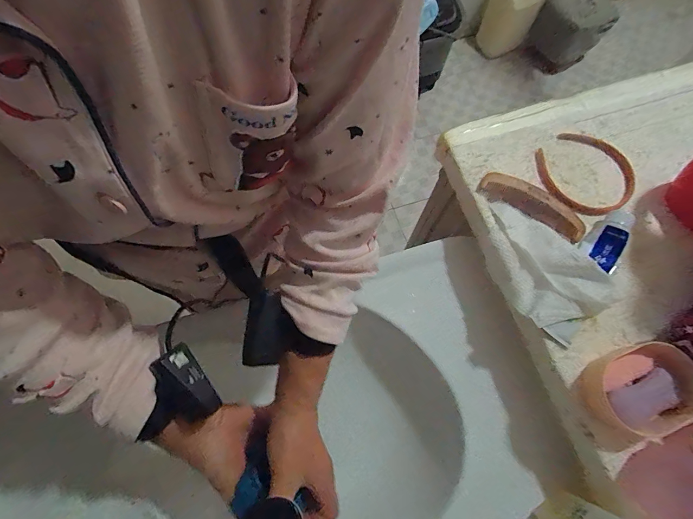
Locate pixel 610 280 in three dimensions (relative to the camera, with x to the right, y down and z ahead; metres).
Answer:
(0.333, 0.026, 0.424)

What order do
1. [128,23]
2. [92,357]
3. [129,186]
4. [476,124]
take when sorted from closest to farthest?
[128,23] → [129,186] → [92,357] → [476,124]

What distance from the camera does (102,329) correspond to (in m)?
0.29

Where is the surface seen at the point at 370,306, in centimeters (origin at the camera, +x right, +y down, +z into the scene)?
(3.8, 7.5, 53.0)

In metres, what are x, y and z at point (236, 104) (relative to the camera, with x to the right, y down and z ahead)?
(-0.058, -0.081, 0.177)

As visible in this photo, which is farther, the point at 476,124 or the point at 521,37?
the point at 521,37

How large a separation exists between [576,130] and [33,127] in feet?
2.11

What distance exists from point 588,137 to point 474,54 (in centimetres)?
162.2

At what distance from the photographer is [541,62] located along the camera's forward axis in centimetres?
190.2

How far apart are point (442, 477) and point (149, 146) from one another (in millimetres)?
521

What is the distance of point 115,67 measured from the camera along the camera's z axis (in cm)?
14.7

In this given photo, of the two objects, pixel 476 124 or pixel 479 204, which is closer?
pixel 479 204

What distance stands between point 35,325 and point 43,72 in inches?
7.65

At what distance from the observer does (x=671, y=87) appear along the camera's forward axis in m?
0.56

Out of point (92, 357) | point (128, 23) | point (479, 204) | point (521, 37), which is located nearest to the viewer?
point (128, 23)

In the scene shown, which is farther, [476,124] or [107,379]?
[476,124]

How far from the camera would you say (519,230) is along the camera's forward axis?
466 mm

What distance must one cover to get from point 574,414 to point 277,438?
0.36 metres

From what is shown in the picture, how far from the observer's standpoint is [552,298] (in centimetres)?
42.9

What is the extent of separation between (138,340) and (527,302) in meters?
0.45

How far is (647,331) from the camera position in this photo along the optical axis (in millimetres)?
421

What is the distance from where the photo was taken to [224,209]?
0.28 metres

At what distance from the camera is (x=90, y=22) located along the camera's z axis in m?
0.13
